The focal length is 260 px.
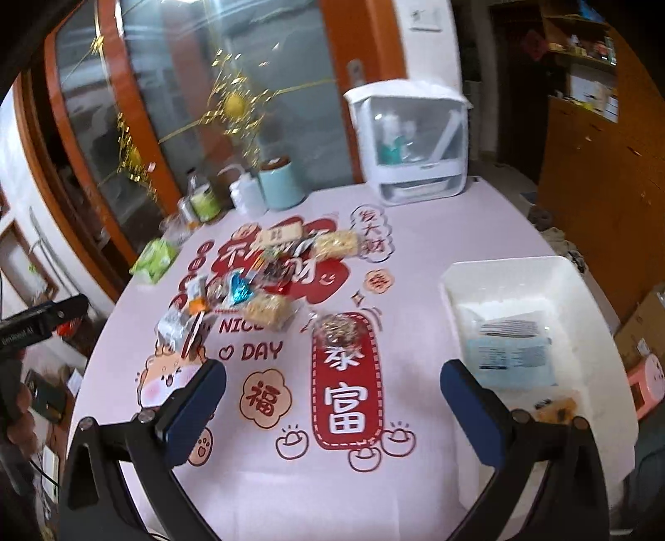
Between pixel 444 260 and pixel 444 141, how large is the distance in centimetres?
29.5

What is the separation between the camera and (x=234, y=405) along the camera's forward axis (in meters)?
0.322

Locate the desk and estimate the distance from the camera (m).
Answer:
(416, 479), 0.218 m

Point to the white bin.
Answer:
(574, 283)

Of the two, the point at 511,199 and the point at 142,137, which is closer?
the point at 142,137

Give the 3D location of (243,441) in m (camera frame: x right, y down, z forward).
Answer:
(-0.122, 0.209, 0.282)

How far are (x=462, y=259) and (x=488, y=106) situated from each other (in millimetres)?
3021

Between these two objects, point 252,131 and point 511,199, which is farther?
point 511,199

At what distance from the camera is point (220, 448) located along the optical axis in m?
0.275

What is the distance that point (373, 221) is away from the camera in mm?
570

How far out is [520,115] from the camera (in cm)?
176.2

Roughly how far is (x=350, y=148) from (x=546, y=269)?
1.999 feet

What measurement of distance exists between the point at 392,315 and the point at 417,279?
0.089m

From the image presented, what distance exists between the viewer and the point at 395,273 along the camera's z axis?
1.460 ft

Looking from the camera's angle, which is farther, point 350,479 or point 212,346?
point 212,346

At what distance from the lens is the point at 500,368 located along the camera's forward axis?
0.259 m

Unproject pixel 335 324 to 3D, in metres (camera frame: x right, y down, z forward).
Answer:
(0.002, 0.056, 0.368)

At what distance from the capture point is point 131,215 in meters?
0.814

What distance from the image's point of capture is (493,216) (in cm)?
51.6
